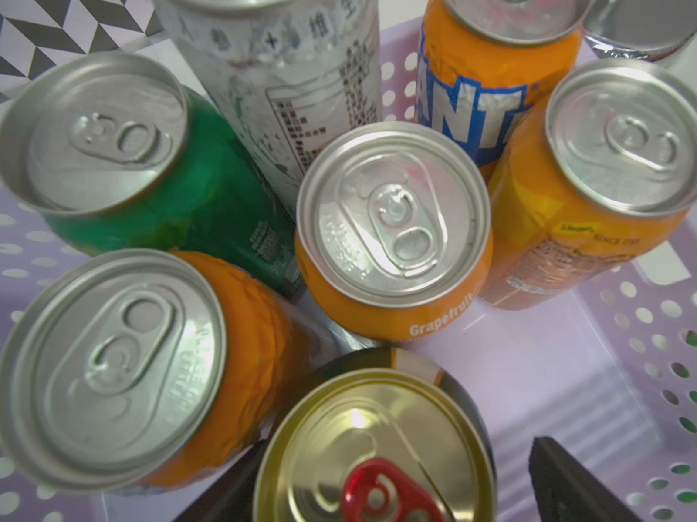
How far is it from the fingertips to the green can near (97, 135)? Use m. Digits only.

0.124

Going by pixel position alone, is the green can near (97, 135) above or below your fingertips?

above

